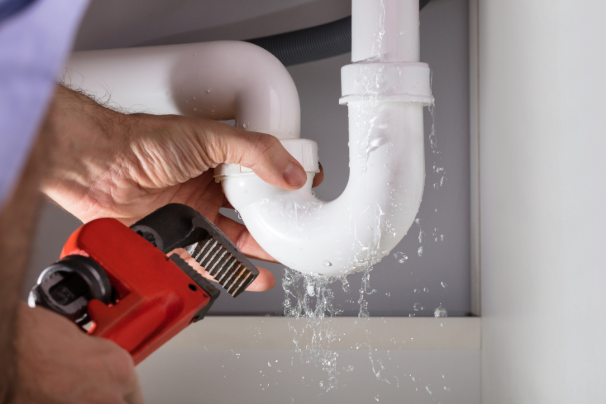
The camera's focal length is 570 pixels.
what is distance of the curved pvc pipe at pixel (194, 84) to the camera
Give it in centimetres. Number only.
36.4
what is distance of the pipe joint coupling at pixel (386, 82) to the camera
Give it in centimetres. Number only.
31.1
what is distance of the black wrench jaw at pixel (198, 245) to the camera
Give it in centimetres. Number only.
31.2
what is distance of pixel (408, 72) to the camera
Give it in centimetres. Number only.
31.2
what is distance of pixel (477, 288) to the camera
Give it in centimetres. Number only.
47.4
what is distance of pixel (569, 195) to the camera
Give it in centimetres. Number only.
31.0
